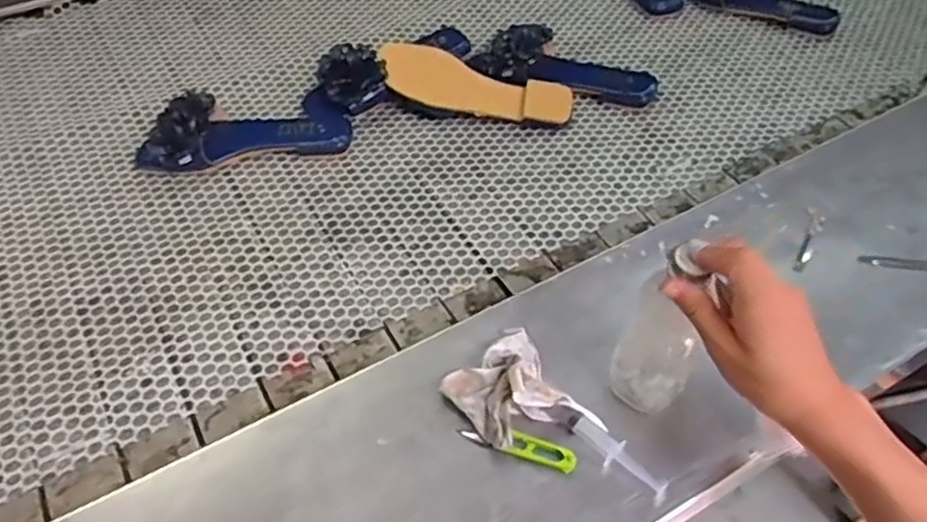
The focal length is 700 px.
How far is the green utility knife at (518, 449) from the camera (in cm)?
59.1
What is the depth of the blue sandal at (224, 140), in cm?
86.3
